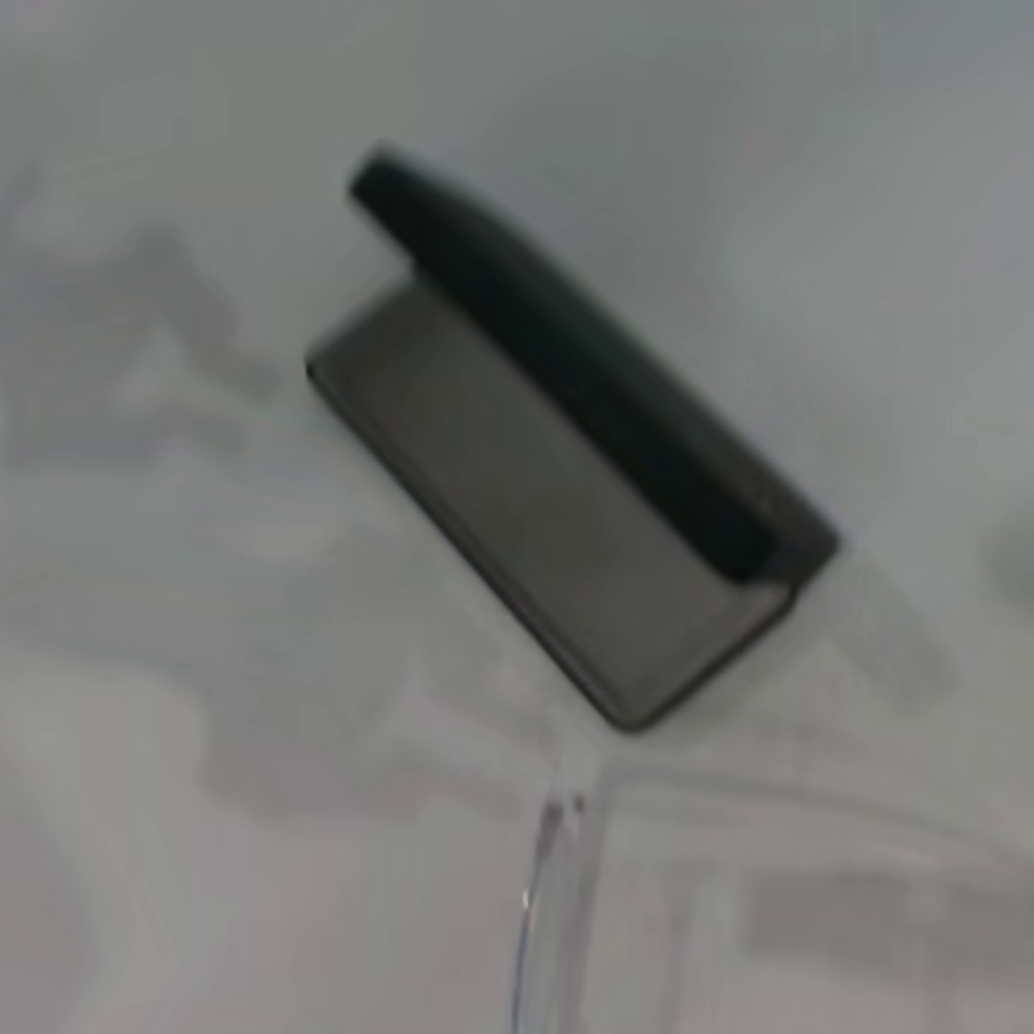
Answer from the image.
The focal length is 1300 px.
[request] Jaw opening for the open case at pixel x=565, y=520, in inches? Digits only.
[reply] 3.4
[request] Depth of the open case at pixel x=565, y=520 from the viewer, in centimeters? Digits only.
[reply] 40.1
